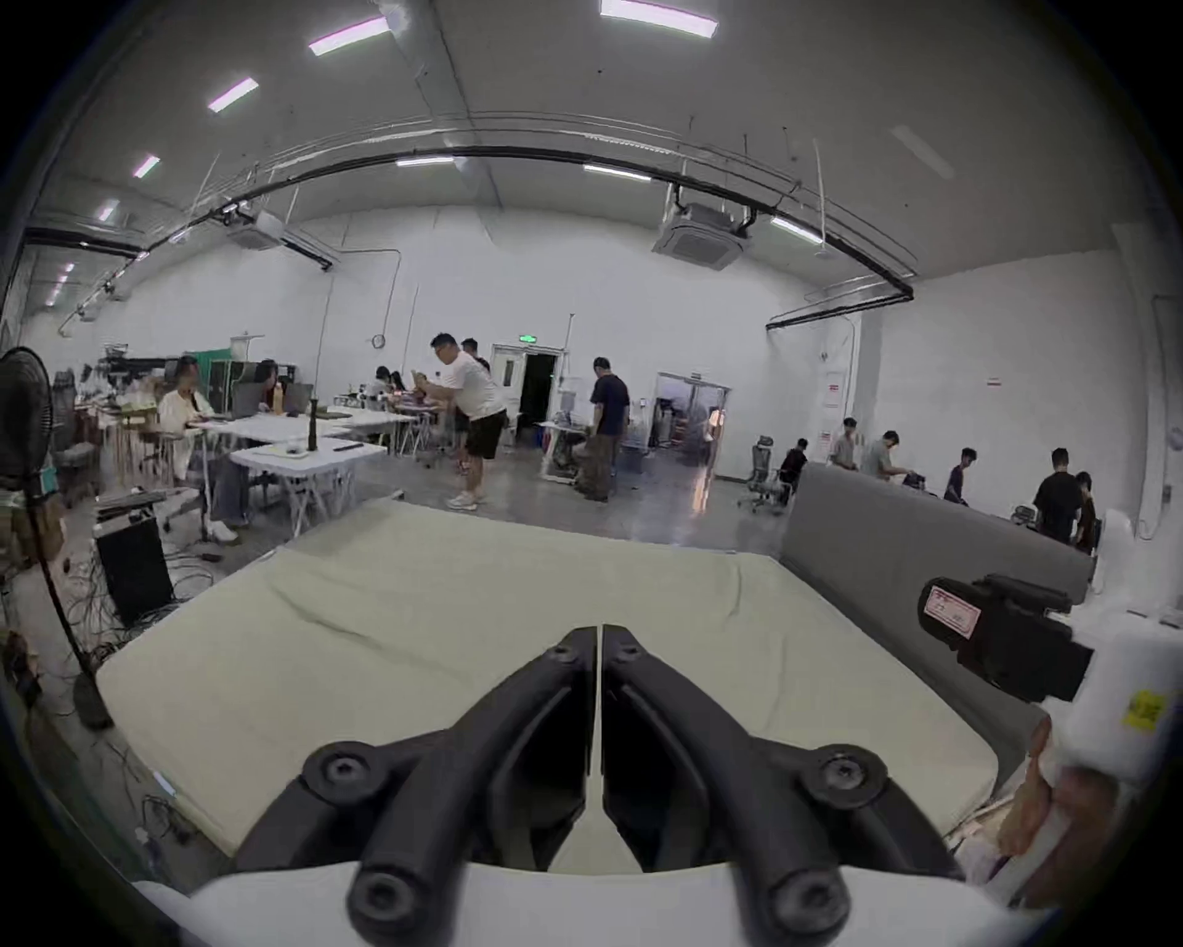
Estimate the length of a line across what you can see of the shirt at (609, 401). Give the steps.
True size: about 73.2 cm
Endpoints: (602, 433), (616, 375)
Size in the image = sqrt((616 - 602)^2 + (433 - 375)^2) = 60 px
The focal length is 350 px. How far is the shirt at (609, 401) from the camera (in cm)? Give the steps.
Depth = focal length * true size / size in the image = 350 * 73.2 / 60 = 427.0 cm
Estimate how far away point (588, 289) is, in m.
6.701
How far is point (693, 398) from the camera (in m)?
7.568
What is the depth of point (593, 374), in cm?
708.4
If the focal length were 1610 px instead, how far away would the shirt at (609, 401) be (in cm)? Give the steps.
Depth = focal length * true size / size in the image = 1610 * 73.2 / 60 = 1964.2 cm
